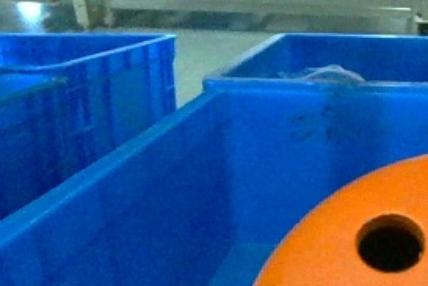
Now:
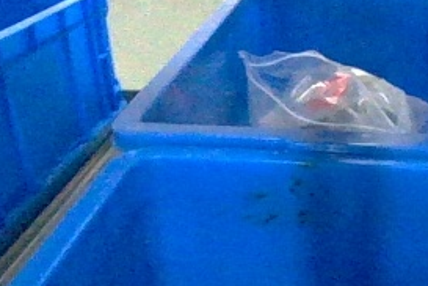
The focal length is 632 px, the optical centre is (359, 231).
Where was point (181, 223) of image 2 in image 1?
[247, 140]
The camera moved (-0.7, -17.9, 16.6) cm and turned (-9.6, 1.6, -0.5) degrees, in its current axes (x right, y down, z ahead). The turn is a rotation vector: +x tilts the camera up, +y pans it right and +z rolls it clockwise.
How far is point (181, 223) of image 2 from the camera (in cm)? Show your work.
Same point in image 1: (247, 140)
Lens distortion: small
Without the rotation = (247, 140) rotated by (9.6, -1.6, 0.5) degrees = (225, 26)
Parallax in y = 26 - 223 = -197 px
Pixels from centre = 26 - 231 = -205 px
Depth = (focal length * move down - pixels from centre * move ahead) / parallax = (632 * (-17.9) - (-205) * 16.6) / (-197) = (-11312.8 - (-3403)) / (-197) = -7909.8 / (-197) = 40.2 cm
